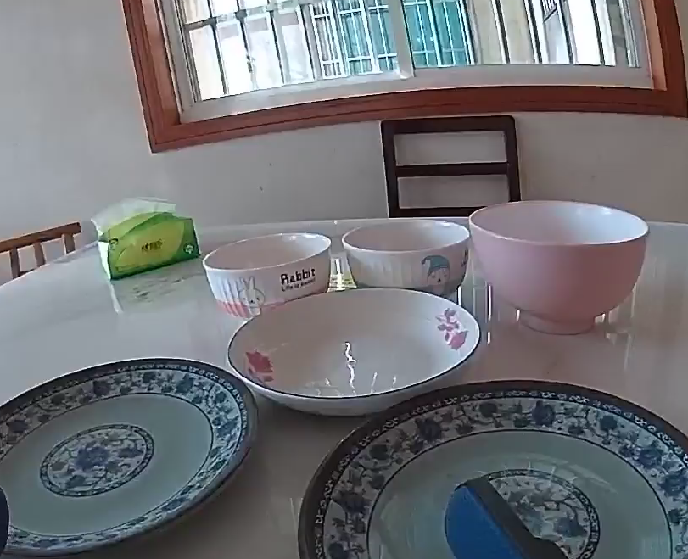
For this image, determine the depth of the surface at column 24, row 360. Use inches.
About 16.7 inches.

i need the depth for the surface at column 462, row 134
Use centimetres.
About 126.8 centimetres.

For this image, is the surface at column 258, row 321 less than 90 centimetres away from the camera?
Yes.

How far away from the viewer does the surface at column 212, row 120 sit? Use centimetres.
About 141.8 centimetres.

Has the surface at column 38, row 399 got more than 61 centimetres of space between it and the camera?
No.

